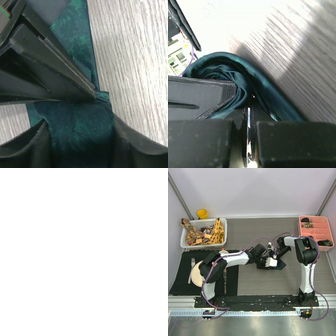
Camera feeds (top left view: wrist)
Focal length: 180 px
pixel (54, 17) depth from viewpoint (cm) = 16
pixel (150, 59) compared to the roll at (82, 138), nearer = roll at (82, 138)
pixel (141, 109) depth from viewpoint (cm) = 16
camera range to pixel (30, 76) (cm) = 12
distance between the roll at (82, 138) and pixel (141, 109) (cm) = 7
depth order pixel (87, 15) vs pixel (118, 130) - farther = pixel (87, 15)
